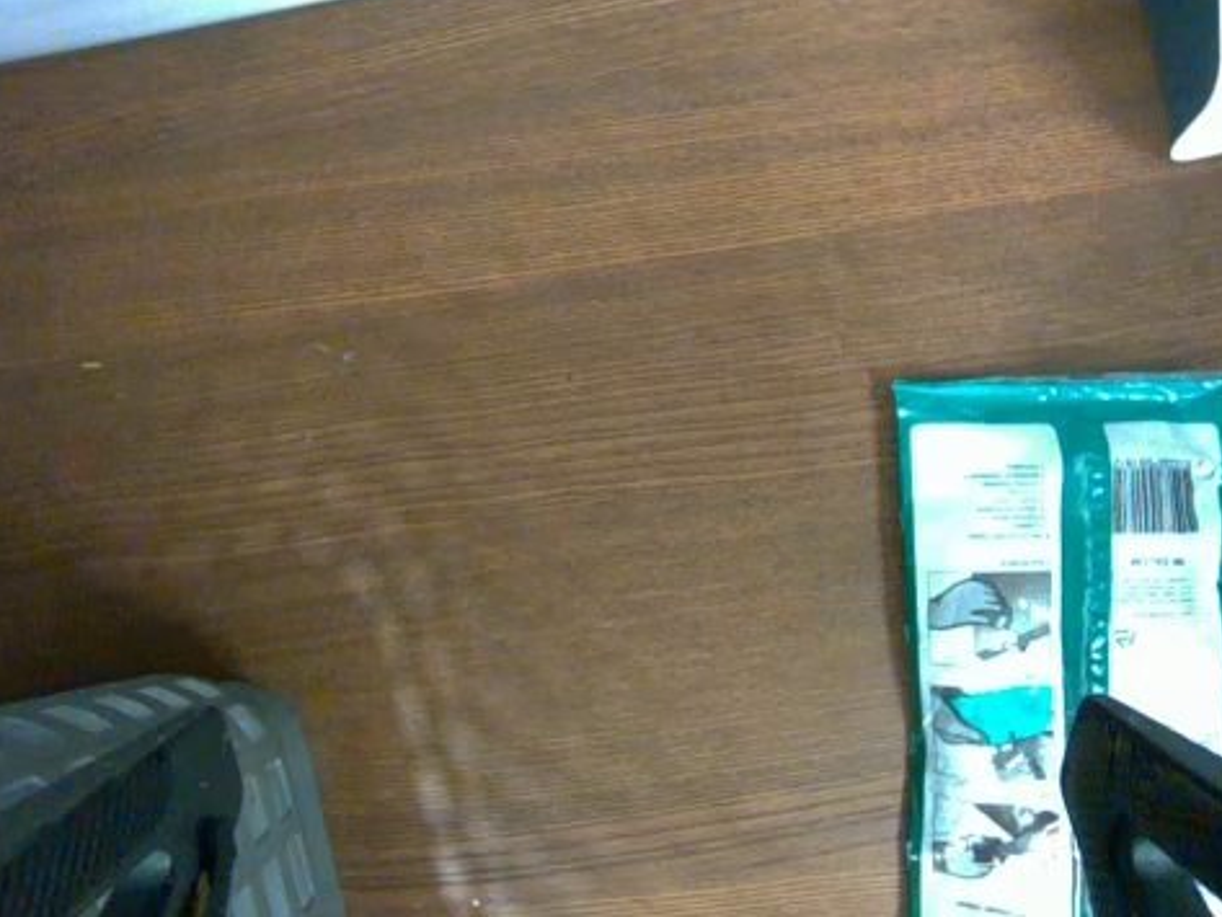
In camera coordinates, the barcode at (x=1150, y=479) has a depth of 35 cm.
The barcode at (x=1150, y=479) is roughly 3 cm across.
